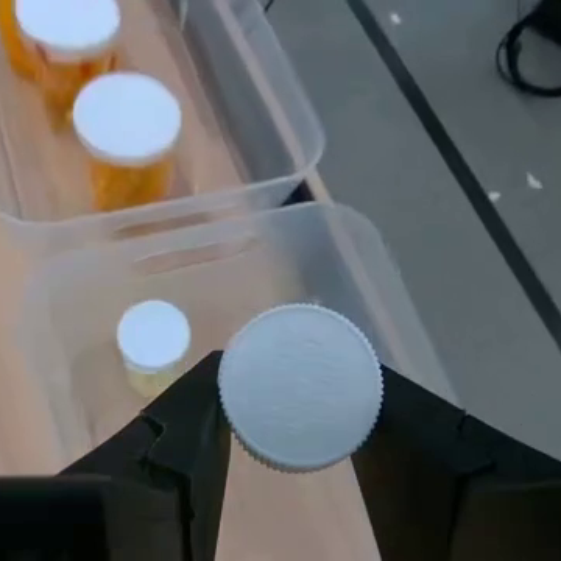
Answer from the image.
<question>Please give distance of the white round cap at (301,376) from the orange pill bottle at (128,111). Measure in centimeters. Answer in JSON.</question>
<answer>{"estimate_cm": 18.8}</answer>
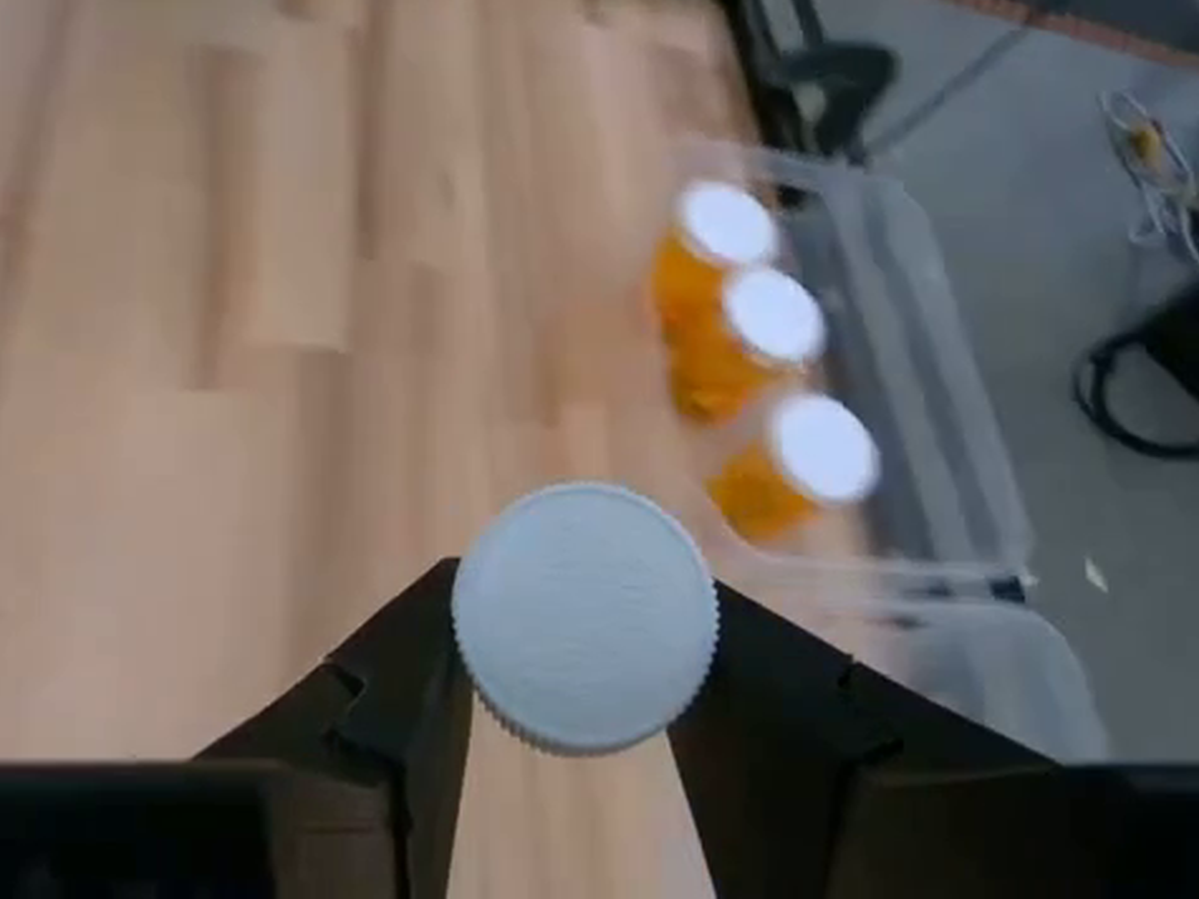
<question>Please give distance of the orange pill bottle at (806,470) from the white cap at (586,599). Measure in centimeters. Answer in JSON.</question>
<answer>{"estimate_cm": 26.5}</answer>
